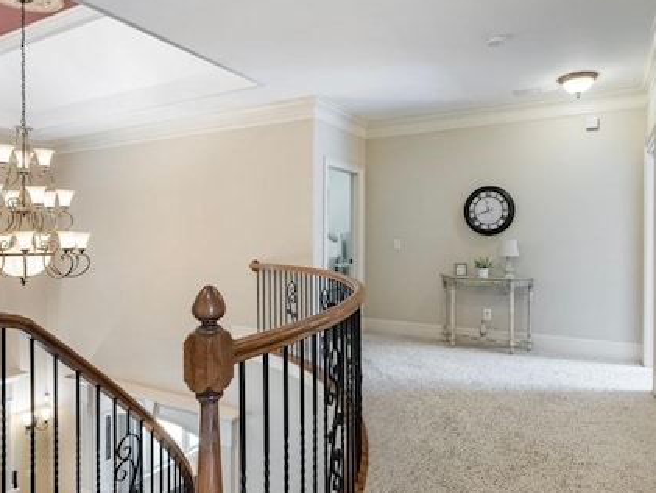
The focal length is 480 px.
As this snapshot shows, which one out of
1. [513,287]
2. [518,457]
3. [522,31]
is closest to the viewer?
[518,457]

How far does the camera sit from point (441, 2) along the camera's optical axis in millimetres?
2757

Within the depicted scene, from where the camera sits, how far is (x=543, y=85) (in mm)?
4164

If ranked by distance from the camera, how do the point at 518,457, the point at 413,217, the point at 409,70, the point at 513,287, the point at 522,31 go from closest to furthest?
the point at 518,457 < the point at 522,31 < the point at 409,70 < the point at 513,287 < the point at 413,217

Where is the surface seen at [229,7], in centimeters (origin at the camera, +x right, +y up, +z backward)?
(-59, 144, -289)

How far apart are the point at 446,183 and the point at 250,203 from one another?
215cm

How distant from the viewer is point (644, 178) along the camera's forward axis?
4.26 m

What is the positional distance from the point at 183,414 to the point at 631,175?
17.1 ft

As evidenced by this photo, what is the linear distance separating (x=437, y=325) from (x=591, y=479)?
304 cm

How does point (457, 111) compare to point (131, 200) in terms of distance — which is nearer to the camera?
point (457, 111)

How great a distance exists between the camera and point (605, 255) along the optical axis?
4483 millimetres

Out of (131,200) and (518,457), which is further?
(131,200)

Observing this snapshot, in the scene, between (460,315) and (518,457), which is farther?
(460,315)

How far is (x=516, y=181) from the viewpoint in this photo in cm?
487

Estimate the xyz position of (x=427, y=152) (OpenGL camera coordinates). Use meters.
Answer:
(1.13, 1.07, -5.35)

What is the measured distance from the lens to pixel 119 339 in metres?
6.13

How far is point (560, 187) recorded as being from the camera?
466cm

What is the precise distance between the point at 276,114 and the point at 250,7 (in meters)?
2.00

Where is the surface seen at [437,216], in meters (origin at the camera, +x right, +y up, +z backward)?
(1.23, 0.34, -5.31)

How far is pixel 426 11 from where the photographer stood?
2877mm

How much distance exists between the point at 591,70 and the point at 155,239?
4852 mm

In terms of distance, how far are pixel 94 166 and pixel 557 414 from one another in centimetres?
601

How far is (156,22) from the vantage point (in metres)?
3.09
